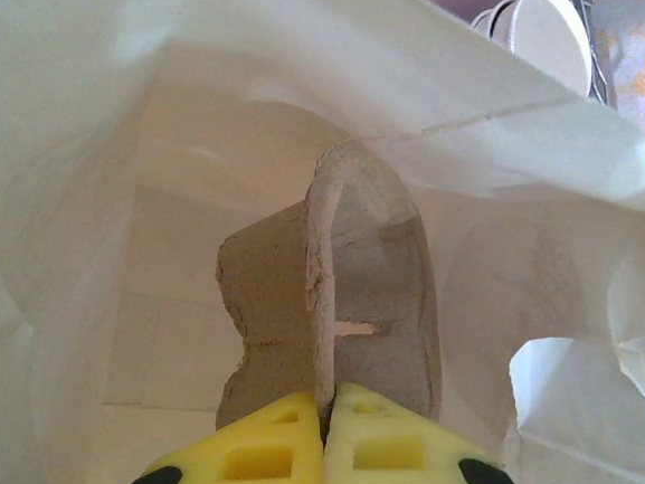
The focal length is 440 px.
the pulp tray at (276, 303) distance from lens	120 millimetres
deeper object, the surface at (276, 255) vs the surface at (233, 172)	The surface at (233, 172)
sensor-to-surface at (56, 219) distance	260 millimetres
the surface at (356, 272) z-depth	139 millimetres
depth at the surface at (177, 198)	296 millimetres
the surface at (627, 9) rearward offset from the surface at (72, 268)	345 millimetres
real distance the surface at (72, 268) to the pulp tray at (276, 303)	199 millimetres
